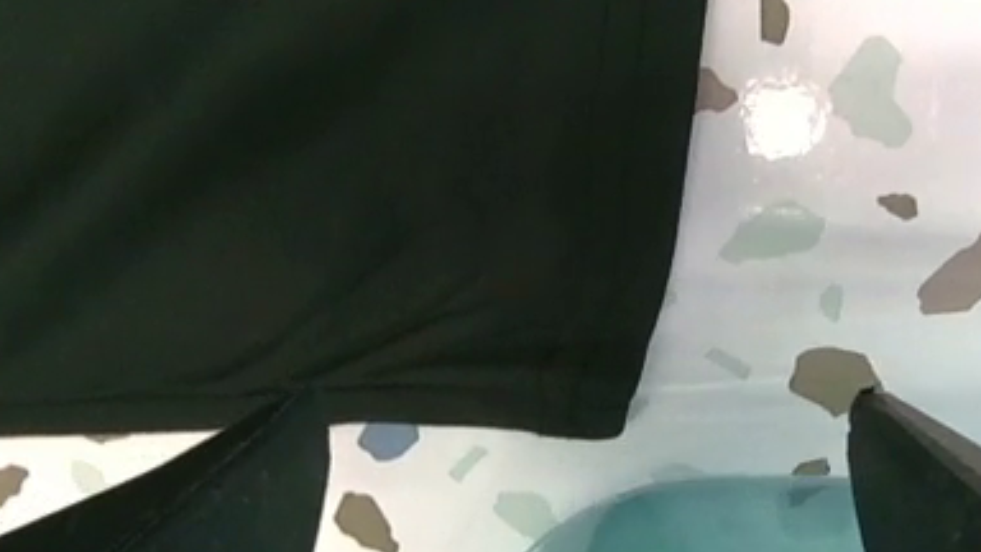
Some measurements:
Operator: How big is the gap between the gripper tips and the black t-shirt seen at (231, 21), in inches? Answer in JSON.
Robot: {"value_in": 3.7}
